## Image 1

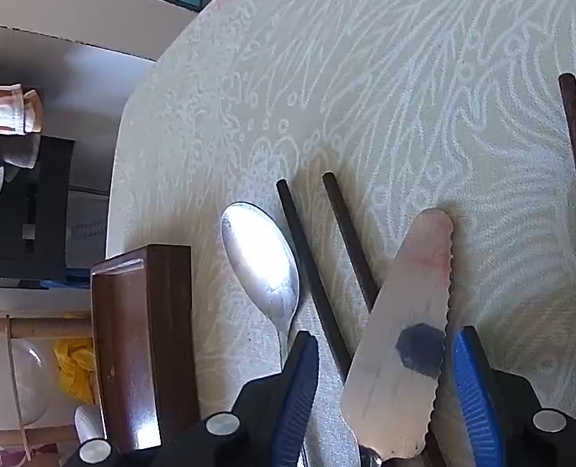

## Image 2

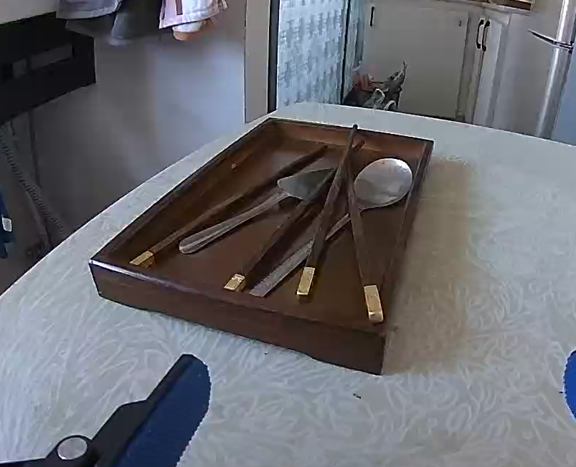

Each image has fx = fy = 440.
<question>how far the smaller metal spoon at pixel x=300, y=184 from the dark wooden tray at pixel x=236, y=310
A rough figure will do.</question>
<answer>16 cm.</answer>
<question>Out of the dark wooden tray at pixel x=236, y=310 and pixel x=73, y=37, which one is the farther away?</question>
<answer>Pixel x=73, y=37.</answer>
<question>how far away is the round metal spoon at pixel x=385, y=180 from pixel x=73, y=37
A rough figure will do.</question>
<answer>88 cm.</answer>
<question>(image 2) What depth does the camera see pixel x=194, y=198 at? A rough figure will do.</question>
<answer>35 cm.</answer>
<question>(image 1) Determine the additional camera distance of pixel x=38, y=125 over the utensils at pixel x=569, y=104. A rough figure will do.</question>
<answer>52 cm.</answer>
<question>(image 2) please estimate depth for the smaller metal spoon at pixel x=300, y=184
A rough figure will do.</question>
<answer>36 cm.</answer>
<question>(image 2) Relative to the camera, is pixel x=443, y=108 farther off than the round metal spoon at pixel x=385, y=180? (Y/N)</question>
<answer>Y.</answer>
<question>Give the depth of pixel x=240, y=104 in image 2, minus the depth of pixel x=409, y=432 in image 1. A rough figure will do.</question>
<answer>76 cm.</answer>
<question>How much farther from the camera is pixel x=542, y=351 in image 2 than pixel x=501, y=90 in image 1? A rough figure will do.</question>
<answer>10 cm.</answer>
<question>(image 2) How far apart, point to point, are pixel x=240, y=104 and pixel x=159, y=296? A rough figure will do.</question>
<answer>71 cm.</answer>
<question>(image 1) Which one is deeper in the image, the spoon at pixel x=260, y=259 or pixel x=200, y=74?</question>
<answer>Pixel x=200, y=74.</answer>
